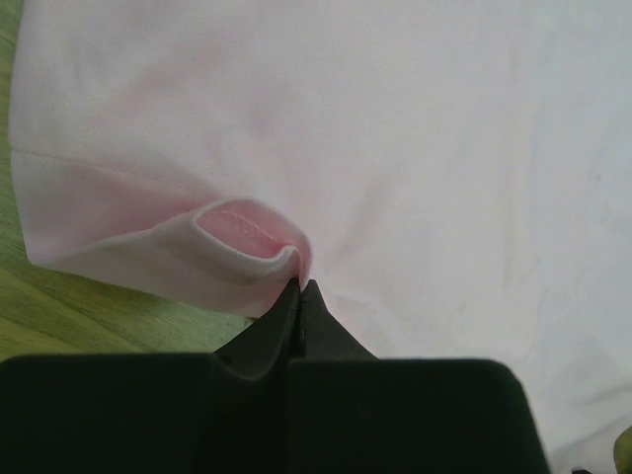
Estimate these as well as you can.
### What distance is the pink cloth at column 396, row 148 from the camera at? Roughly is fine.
Approximately 0.20 meters.

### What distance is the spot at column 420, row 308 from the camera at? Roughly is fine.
Approximately 0.23 meters.

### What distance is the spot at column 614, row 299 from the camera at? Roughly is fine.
Approximately 0.33 meters.

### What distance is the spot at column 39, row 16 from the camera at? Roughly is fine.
Approximately 0.12 meters.

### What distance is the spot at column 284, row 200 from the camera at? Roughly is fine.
Approximately 0.18 meters.

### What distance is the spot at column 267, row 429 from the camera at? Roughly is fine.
Approximately 0.06 meters.

